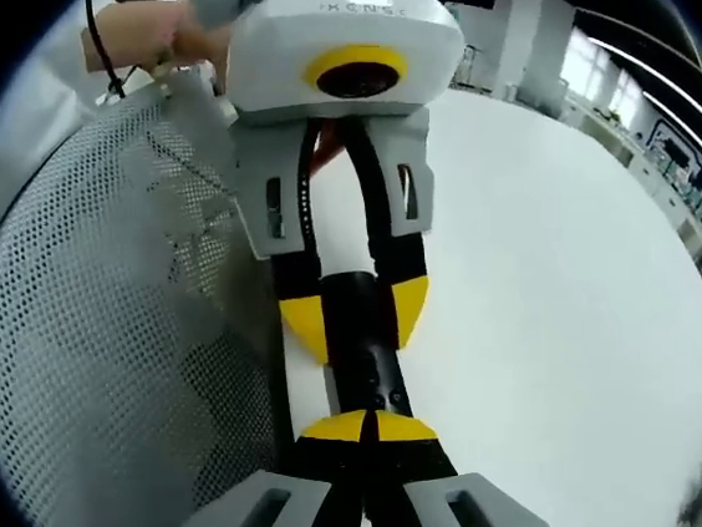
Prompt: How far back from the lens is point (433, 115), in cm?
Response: Approximately 42.3 centimetres.

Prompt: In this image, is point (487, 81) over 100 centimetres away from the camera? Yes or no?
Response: Yes

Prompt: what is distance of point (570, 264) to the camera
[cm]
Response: Around 22.3 centimetres.

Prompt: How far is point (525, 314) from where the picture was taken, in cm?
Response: Estimated at 18.8 centimetres.

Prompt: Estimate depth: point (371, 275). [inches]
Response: Around 7.1 inches.

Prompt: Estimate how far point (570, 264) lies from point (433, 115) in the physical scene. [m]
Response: 0.357 metres

